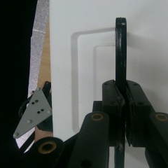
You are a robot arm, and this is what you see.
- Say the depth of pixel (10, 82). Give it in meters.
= 1.147
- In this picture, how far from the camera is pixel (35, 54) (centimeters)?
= 126.2
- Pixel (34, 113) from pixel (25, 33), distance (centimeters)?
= 97.1
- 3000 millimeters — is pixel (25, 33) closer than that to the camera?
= Yes.
